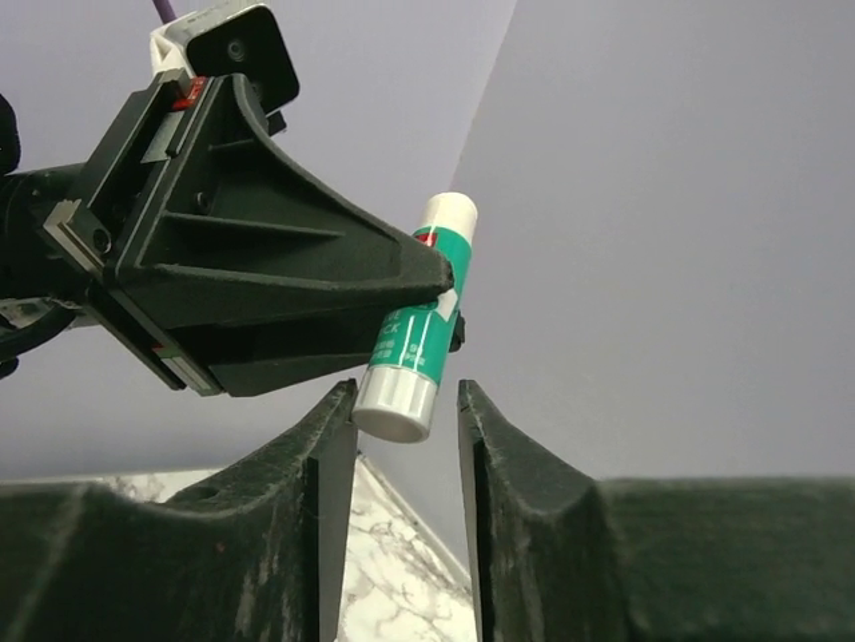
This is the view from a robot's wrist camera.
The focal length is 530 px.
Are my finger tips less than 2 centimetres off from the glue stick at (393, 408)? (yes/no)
no
